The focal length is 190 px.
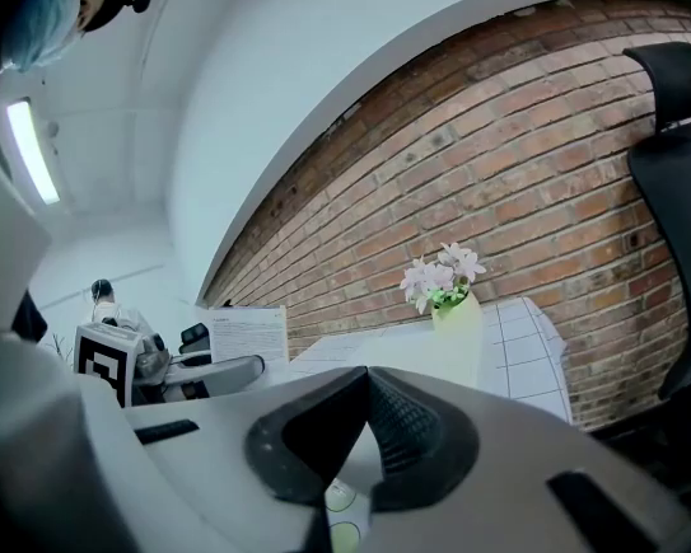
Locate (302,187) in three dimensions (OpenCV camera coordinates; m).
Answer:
(-0.173, -0.347, 0.714)

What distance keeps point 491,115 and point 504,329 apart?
0.495 meters

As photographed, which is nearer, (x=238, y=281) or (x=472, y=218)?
(x=472, y=218)

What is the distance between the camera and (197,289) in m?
1.880

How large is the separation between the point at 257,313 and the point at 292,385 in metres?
0.150

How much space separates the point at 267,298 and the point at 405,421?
46.71 inches

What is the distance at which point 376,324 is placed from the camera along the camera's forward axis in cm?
68.8

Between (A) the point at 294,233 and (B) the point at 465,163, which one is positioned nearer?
(B) the point at 465,163

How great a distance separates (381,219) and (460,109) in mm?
367

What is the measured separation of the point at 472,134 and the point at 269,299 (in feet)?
3.948

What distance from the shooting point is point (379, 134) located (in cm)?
47.5

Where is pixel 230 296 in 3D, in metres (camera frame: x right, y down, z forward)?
(-1.019, 0.179, 1.601)

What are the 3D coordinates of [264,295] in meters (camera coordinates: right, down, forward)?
(-0.507, 0.118, 1.163)

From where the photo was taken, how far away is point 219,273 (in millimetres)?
1624

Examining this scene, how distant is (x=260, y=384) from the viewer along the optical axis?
20.1 centimetres

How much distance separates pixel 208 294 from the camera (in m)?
2.162

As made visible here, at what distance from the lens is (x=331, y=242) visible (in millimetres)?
703

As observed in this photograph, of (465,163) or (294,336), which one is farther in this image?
(294,336)

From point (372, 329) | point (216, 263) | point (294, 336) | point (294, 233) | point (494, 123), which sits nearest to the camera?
point (494, 123)

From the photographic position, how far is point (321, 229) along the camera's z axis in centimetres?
71.6

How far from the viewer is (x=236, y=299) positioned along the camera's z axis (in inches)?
60.07

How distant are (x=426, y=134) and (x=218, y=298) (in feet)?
7.401

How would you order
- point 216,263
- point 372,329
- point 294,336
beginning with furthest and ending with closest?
1. point 216,263
2. point 294,336
3. point 372,329
